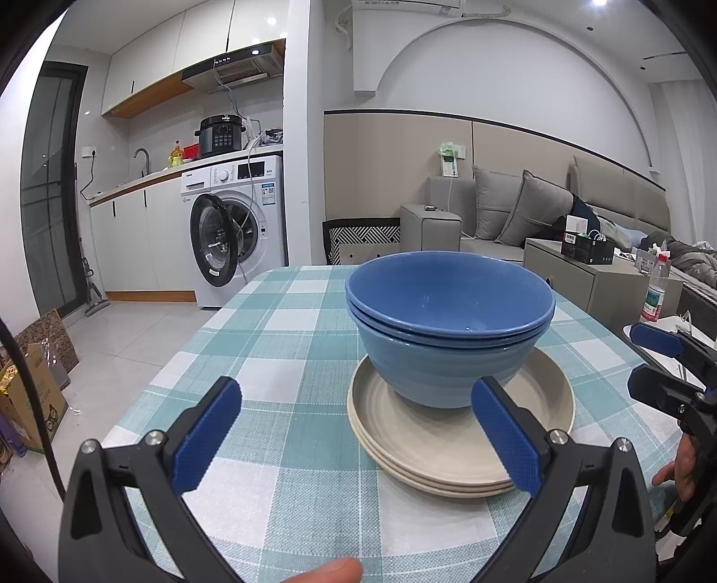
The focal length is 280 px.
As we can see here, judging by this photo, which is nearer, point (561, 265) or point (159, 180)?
point (561, 265)

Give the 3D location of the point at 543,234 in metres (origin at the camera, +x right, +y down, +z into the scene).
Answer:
(1.024, -0.351, 1.230)

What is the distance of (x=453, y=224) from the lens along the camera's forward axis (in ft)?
3.511

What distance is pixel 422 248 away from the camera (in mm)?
1140

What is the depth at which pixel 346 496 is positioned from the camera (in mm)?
156

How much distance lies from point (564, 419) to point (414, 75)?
2.126 m

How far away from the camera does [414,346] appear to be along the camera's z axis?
15.2 cm

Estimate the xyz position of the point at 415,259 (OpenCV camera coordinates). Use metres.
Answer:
(0.060, -0.039, 0.276)

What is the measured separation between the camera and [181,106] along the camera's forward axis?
1.517m

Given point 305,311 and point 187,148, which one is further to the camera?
point 187,148

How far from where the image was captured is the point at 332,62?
1435 millimetres

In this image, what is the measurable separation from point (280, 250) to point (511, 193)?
1.396m

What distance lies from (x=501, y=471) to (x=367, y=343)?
0.458ft

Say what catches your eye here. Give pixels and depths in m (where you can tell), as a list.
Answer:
- desk (287,341): 0.358 m
- black cooker (222,139): 1.232 m
- washing machine (237,229)
- grey sofa (515,211): 1.286 m

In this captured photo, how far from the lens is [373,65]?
4.490 feet

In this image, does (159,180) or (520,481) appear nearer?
(520,481)

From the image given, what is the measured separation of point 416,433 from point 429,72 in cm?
216.5

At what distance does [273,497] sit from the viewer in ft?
0.496
